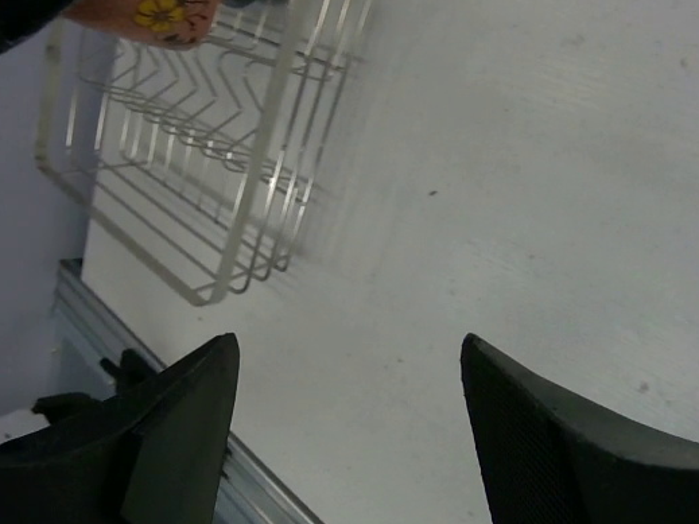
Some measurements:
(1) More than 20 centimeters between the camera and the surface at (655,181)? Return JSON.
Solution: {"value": true}
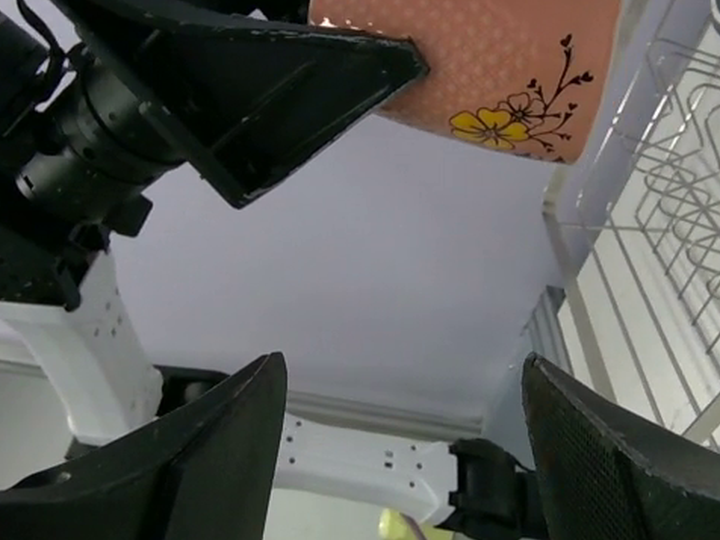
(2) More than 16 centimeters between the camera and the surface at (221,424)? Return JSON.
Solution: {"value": false}
